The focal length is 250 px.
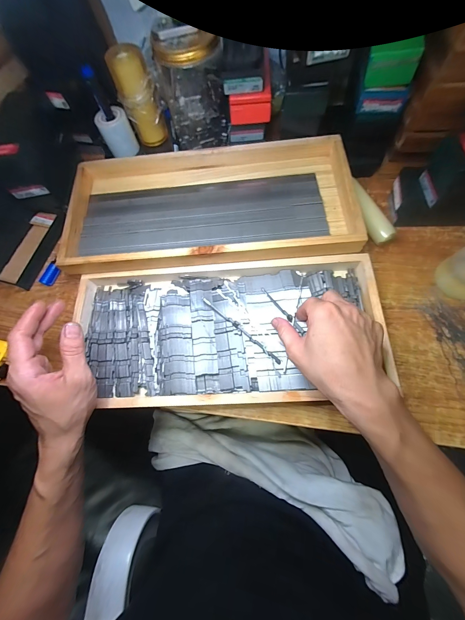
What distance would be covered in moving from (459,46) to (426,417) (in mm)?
430

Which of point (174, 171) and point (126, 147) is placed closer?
point (174, 171)

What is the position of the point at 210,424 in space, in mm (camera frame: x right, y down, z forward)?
(-47, 241, 535)

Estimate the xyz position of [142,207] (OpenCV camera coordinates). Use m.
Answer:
(-0.148, -0.170, 0.422)

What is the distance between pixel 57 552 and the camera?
0.286 m

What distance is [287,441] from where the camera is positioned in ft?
1.672

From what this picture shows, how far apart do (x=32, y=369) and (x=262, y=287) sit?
0.951 ft

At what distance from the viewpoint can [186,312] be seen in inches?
14.42

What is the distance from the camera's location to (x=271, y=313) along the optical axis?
0.357m

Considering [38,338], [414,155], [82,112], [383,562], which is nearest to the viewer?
[38,338]

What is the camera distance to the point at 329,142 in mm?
412

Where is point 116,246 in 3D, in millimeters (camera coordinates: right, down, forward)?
(-177, -97, 389)

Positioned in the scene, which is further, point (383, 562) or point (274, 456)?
point (274, 456)

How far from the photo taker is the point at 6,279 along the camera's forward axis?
440mm

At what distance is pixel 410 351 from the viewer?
342 mm

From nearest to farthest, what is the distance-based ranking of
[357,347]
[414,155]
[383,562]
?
1. [357,347]
2. [383,562]
3. [414,155]

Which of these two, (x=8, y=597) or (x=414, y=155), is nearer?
(x=8, y=597)

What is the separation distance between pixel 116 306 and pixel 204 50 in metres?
0.376

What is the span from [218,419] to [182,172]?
48.3cm

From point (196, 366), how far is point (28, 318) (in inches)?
7.70

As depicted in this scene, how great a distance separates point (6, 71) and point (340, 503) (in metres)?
0.855

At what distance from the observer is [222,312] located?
36.2 cm

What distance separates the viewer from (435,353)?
0.340 metres
